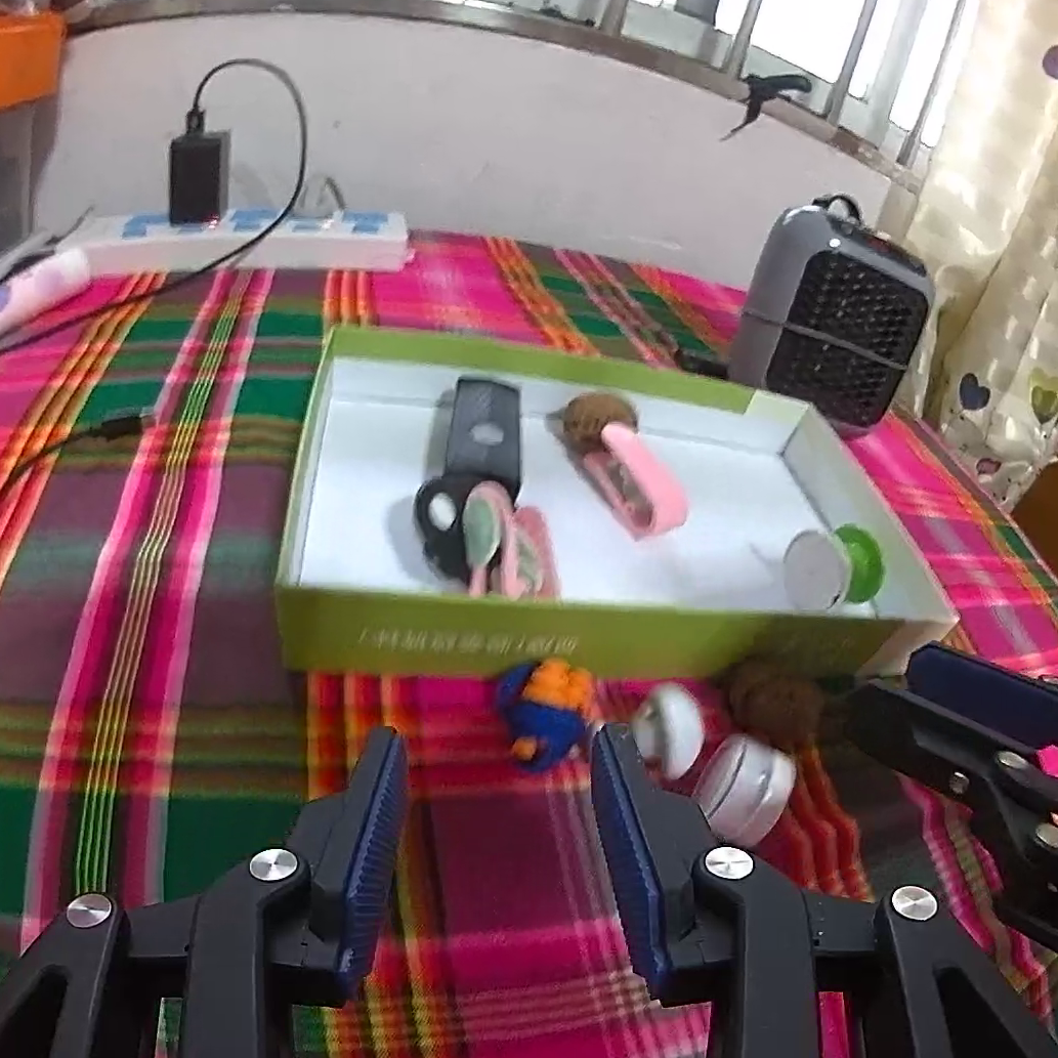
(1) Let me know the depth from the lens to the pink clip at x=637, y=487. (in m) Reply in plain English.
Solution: The pink clip at x=637, y=487 is at a depth of 0.233 m.
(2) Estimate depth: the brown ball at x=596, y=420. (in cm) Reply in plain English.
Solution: The brown ball at x=596, y=420 sits 25.1 cm from the camera.
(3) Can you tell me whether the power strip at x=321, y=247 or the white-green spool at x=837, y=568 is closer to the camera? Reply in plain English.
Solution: Between the power strip at x=321, y=247 and the white-green spool at x=837, y=568, the lens is nearest to the white-green spool.
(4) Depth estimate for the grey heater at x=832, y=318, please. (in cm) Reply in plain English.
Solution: The depth of the grey heater at x=832, y=318 is 29.0 cm.
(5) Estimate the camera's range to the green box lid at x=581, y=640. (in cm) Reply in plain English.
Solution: From the lens, the green box lid at x=581, y=640 is about 17.0 cm away.
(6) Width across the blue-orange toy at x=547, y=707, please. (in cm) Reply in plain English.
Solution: The real-world width of the blue-orange toy at x=547, y=707 is close to 2.4 cm.
